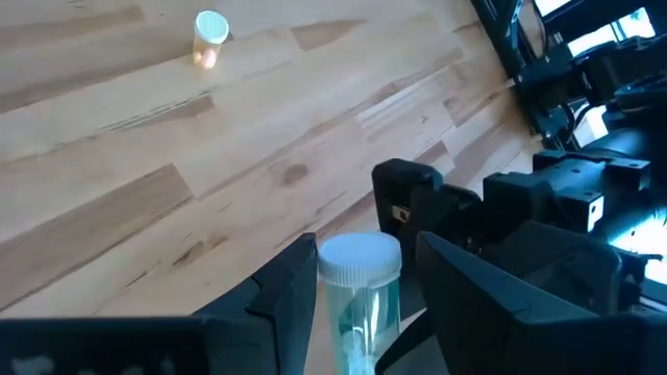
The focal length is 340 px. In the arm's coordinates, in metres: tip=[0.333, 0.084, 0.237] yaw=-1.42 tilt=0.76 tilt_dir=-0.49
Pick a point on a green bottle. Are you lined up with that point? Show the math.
Green bottle: pixel (360, 281)
Where the gripper would land, going straight down: (223, 256)
Gap right in the image ≈ -0.003 m
Gap up in the image ≈ -0.012 m
Image right, in the arm's axes = (cos(yaw), sin(yaw)) = (cos(-1.42), sin(-1.42)) = (0.150, -0.989)
Image up, in the arm's axes = (-sin(yaw), cos(yaw)) = (0.989, 0.150)
Move = gap right × image right + gap up × image up = -0.003 × (0.150, -0.989) + (-0.012) × (0.989, 0.150) = (-0.012, 0.001) m
New position = tip + move = (0.333, 0.084) + (-0.012, 0.001) = (0.321, 0.085) m
Distance to move = √((-0.012)² + 0.001²) = 0.012 m
Lined up (within 0.02 m)? 0.012 < 0.02, so yes
